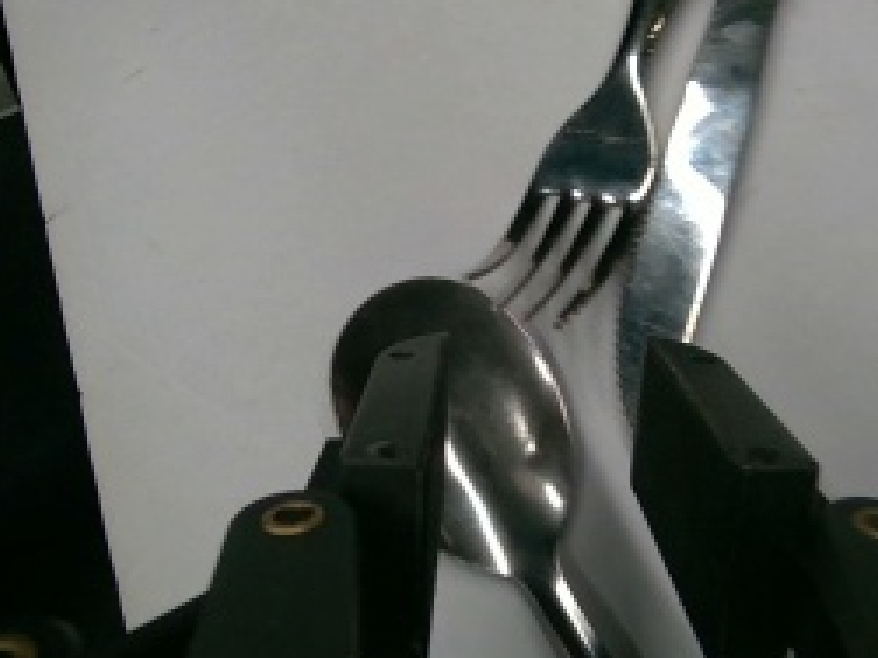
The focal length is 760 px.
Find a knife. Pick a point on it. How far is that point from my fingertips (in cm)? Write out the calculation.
Where the fingertips would meet: pixel (528, 384), depth ≈ 11.2 cm
Knife: pixel (666, 278), depth ≈ 13.8 cm
Ahead = object depth − fingertip depth = 13.8 − 11.2 = 2.6 cm
Right of the fingertips ≈ 2.7 cm
Down from the fingertips ≈ -1.8 cm
Distance = √(ahead² + right² + down²) = √(2.6² + 2.7² + (-1.8)²) = 4.2 cm
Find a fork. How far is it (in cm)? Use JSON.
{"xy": [599, 159], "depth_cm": 15.3}
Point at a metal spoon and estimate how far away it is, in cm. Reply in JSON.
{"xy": [508, 449], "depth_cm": 11.1}
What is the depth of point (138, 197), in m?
0.18
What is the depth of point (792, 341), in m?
0.13
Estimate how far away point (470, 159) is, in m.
0.16
